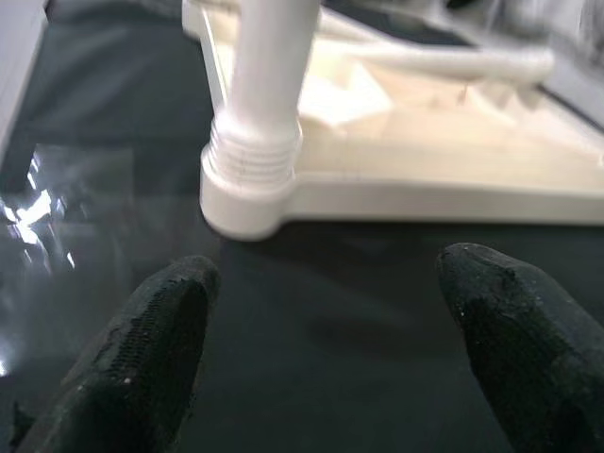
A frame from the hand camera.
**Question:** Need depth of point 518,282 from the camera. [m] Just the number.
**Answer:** 0.071

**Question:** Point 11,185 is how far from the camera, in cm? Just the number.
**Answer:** 23.6

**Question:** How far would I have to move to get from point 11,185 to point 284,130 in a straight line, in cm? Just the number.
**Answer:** 17.5

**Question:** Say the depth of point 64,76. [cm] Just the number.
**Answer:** 32.9

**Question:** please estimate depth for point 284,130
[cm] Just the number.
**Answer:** 21.2

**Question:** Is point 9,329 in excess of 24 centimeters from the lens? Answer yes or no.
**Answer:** no

